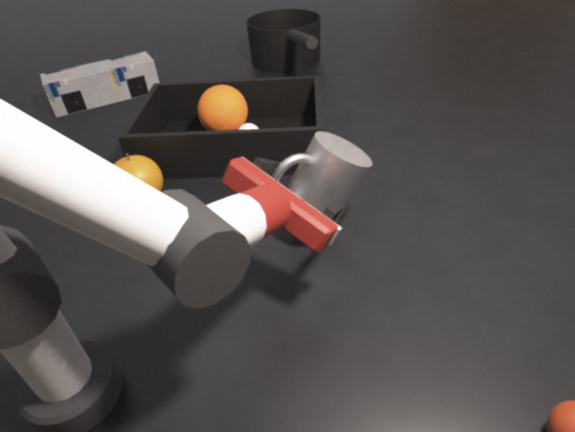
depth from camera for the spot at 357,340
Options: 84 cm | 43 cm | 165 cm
43 cm
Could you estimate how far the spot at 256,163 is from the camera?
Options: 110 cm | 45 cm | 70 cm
45 cm
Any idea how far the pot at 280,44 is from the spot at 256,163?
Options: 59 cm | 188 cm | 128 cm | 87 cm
59 cm
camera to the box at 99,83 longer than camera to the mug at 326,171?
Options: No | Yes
Yes
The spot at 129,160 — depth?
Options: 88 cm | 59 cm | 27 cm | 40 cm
59 cm
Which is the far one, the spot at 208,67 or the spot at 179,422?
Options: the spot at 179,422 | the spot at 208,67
the spot at 208,67
